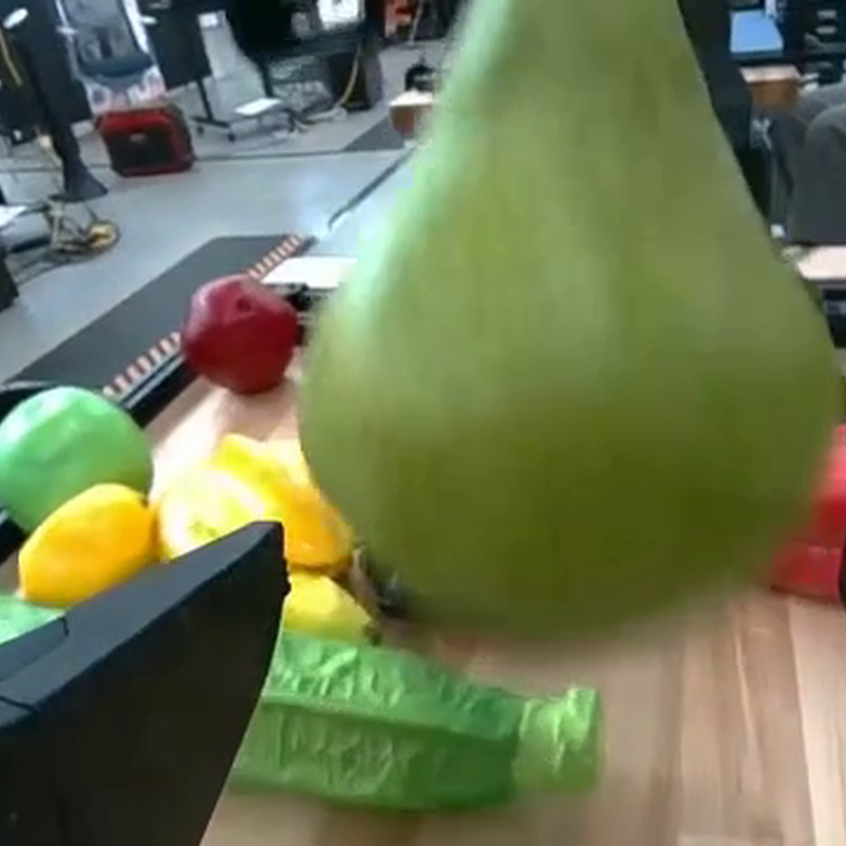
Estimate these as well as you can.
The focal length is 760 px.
The pear sits, compared with the yellow fruit at (x=92, y=544), to the right in the photo.
the depth move for the pear to reach the yellow fruit at (x=92, y=544), relative to the camera, is farther
